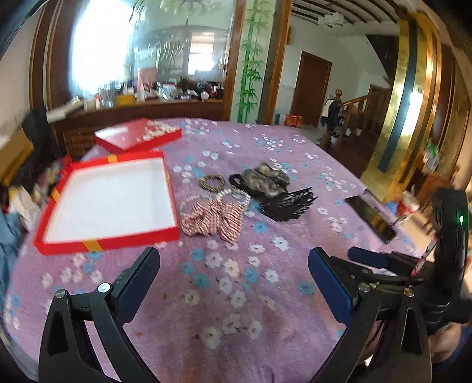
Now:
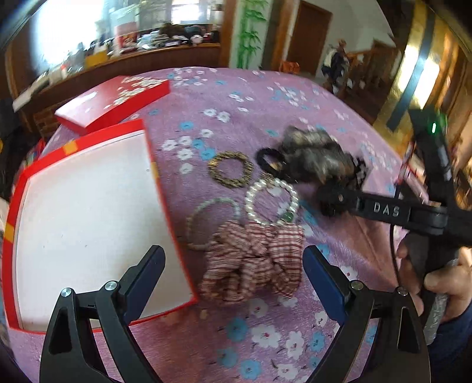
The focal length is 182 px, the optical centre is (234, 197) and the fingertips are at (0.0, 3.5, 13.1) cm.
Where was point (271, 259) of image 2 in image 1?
[220, 215]
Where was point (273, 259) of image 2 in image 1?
[222, 215]
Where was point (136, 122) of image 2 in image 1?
[158, 152]
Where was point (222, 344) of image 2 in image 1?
[186, 260]
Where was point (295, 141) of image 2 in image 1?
[250, 172]
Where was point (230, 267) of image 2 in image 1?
[197, 213]
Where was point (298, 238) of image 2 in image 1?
[238, 208]
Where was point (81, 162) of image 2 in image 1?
[118, 169]
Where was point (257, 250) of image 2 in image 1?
[213, 210]
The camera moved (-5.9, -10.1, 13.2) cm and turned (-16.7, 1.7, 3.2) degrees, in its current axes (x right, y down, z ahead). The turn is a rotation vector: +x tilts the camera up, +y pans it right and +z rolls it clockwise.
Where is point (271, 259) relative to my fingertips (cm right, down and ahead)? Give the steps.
Match in image 1: (220, 215)
Lens distortion: small
With the camera's turn undone = (220, 215) rotated by (16.7, -1.7, -3.2) degrees = (214, 162)
Disparity in y = 162 - 259 = -97 px
Pixels from centre = 162 - 197 = -35 px
Depth = (focal length * move down - pixels from centre * move ahead) / disparity = (182 * (-10.1) - (-35) * 13.2) / (-97) = (-1838.2 - (-462)) / (-97) = -1376.2 / (-97) = 14.2 cm
Right of the camera: about 3.1 cm
Down from the camera: about 5.1 cm
From the fingertips = (right, down, depth) - fingertips = (3.1, 5.1, 14.2) - (0.0, 3.5, 13.1) = (3.1, 1.6, 1.1) cm
Is that point where the fingertips would close? no
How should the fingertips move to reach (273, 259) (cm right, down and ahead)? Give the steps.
Match in image 1: (222, 215)
Lens distortion: small
With the camera's turn undone = (222, 215) rotated by (16.7, -1.7, -3.2) degrees = (216, 162)
Disparity in y = 162 - 259 = -97 px
Pixels from centre = 162 - 197 = -35 px
Depth = (focal length * move down - pixels from centre * move ahead) / disparity = (182 * (-10.1) - (-35) * 13.2) / (-97) = (-1838.2 - (-462)) / (-97) = -1376.2 / (-97) = 14.2 cm
Right of the camera: about 3.2 cm
Down from the camera: about 5.1 cm
From the fingertips = (right, down, depth) - fingertips = (3.2, 5.1, 14.2) - (0.0, 3.5, 13.1) = (3.2, 1.6, 1.1) cm
Is that point where the fingertips would close? no
